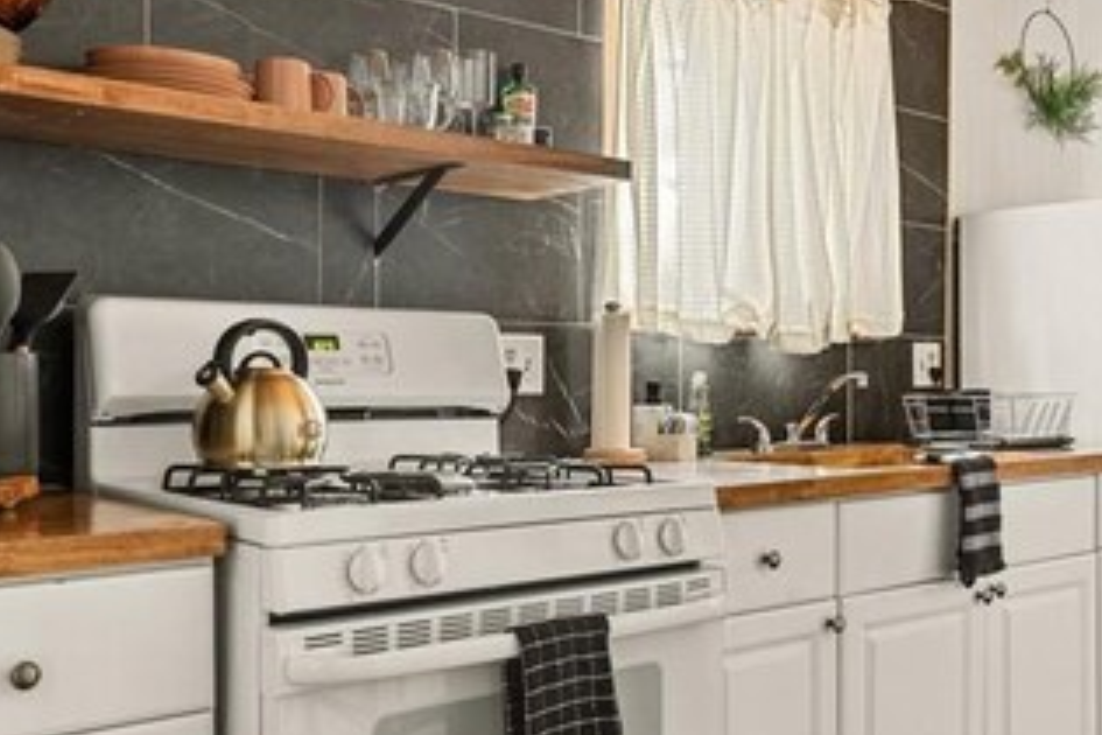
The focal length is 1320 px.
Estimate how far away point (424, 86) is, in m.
2.40
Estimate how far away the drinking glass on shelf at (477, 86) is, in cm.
253.5
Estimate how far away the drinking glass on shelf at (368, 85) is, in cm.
240.4
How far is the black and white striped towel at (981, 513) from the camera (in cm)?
268.5
